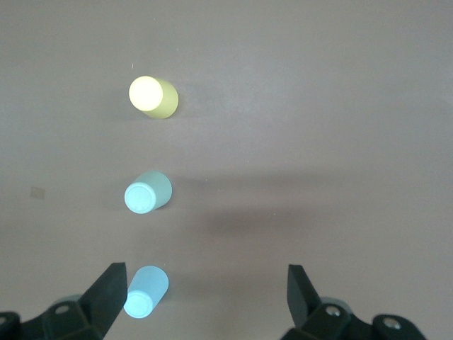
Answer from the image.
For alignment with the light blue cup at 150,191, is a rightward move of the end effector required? no
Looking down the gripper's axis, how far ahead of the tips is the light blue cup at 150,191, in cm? 30.8 centimeters
